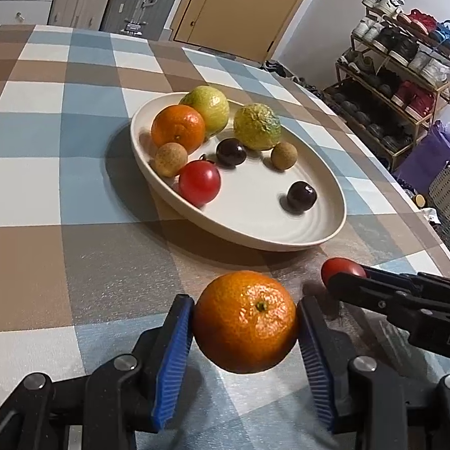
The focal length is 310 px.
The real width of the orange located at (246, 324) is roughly 3.9 centimeters.
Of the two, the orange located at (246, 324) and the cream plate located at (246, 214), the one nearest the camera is the orange.
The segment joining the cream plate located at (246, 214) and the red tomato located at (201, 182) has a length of 5.0 centimeters.
